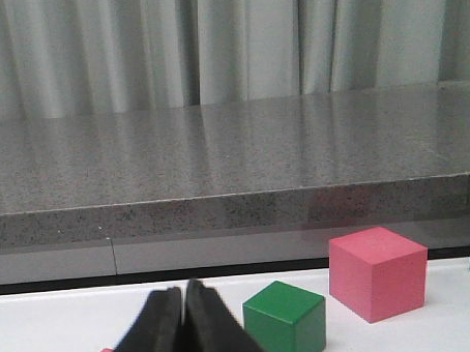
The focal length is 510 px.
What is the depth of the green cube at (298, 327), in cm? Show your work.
True size ≈ 6.7 cm
Edges: (262, 290), (320, 350)
Size in pixels = √((320 - 262)² + (350 - 290)²) = 83 px
Distance from the camera = focal length · true size / size in pixels = 510 · 6.7 / 83 = 41.2 cm
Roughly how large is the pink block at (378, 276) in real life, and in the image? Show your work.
True size ≈ 9.1 cm
Edges: (378, 227), (378, 320)
Size in pixels = 320 - 227 = 93 px
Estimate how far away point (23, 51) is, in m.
1.10
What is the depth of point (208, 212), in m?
0.54
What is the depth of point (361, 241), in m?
0.48
